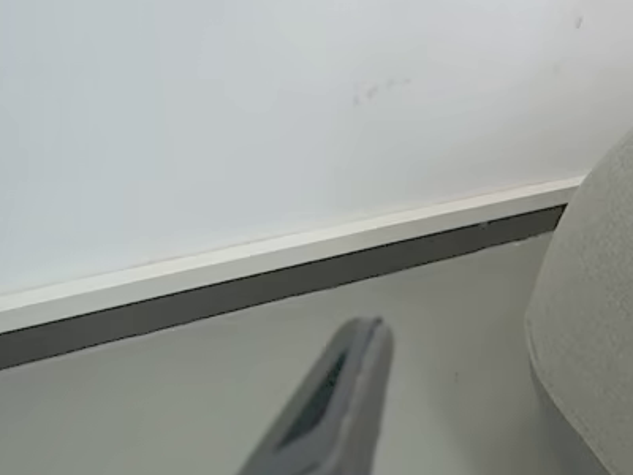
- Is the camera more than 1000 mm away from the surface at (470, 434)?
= No.
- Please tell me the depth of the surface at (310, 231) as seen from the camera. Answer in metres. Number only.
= 0.673
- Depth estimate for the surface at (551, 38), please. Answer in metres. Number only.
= 0.630
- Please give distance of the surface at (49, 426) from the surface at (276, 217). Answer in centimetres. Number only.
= 21.2
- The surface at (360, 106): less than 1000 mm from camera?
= Yes.
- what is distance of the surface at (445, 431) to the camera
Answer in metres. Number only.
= 0.599
